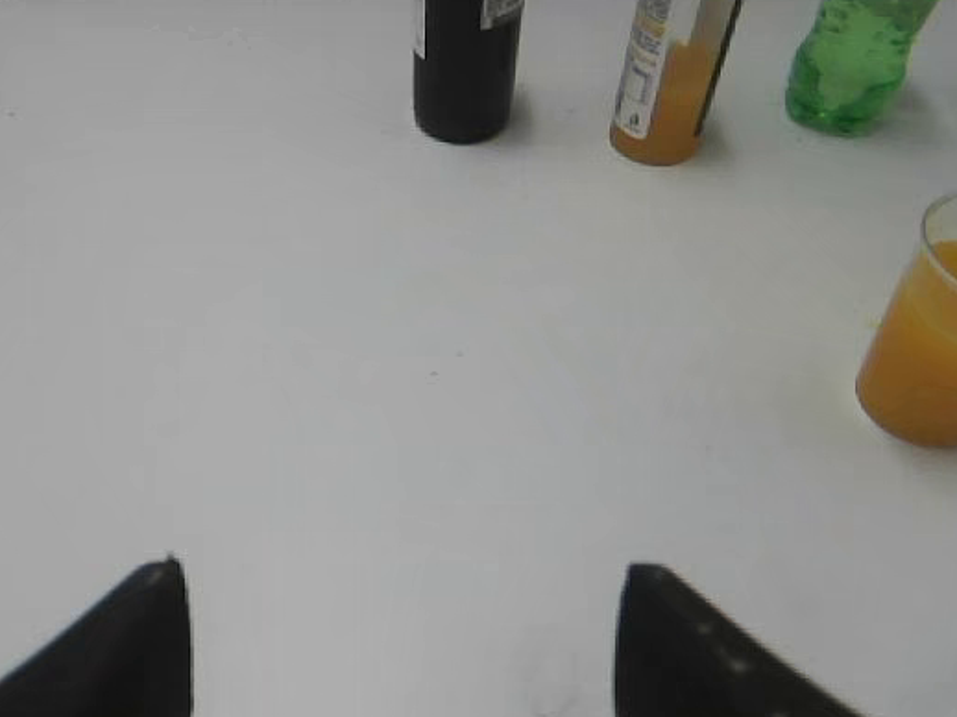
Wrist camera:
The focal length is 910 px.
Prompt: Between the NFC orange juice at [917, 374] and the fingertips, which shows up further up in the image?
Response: the NFC orange juice at [917, 374]

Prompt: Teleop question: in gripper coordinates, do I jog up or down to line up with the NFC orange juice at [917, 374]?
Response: down

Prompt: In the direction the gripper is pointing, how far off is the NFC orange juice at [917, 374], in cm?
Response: 25.0 centimeters

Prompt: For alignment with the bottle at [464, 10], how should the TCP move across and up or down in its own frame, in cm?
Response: 3.7 centimeters right, 8.7 centimeters up

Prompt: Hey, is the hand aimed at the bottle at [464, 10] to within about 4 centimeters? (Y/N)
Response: N

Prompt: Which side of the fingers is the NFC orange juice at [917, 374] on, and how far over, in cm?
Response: 21.2 centimeters right

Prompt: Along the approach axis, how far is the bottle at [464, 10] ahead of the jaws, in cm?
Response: 40.7 centimeters

